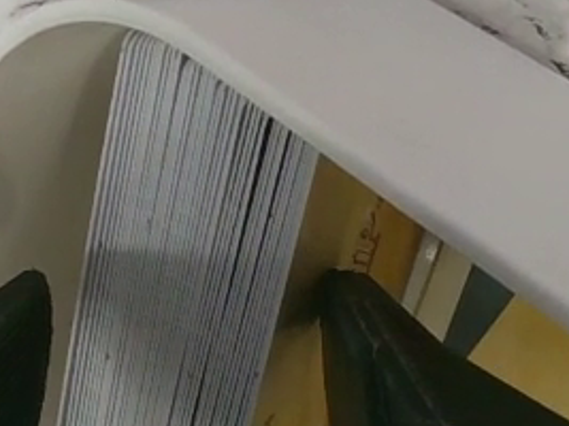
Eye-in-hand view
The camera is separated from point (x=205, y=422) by 15.2 centimetres.
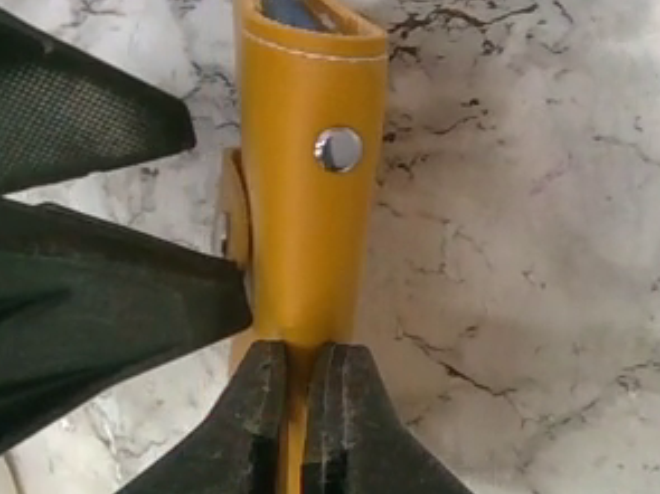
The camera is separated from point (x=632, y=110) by 16.3 centimetres.
